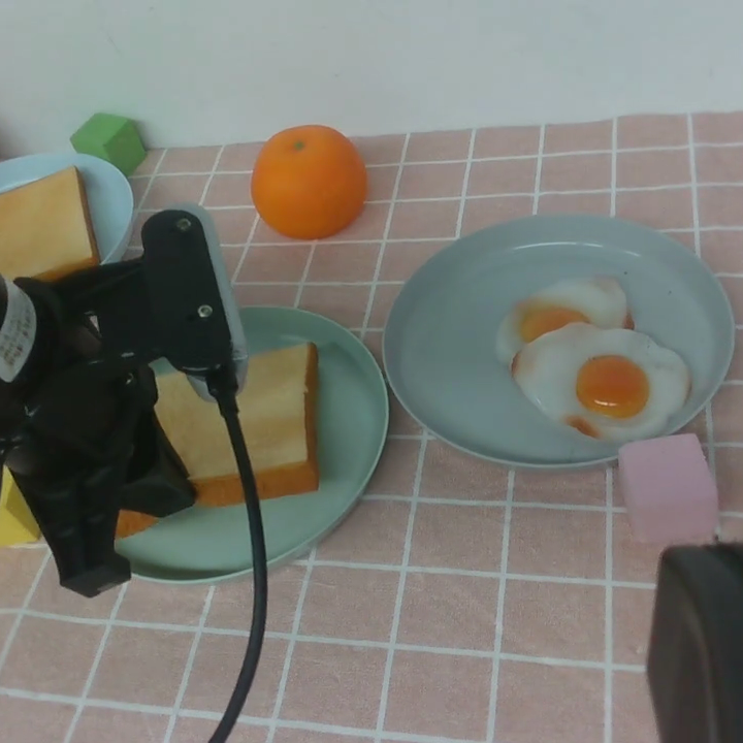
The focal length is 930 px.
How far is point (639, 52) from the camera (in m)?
0.602
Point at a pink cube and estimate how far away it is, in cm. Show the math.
Position in the image: (667, 486)
Edges: (625, 499), (715, 484)
Size in pixels = √((715 - 625)² + (499 - 484)²) = 91 px
Real size ≈ 3.9 cm
Distance = focal length · real size / size in pixels = 930 · 3.9 / 91 = 39.9 cm
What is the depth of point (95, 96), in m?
0.706
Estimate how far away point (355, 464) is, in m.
0.497
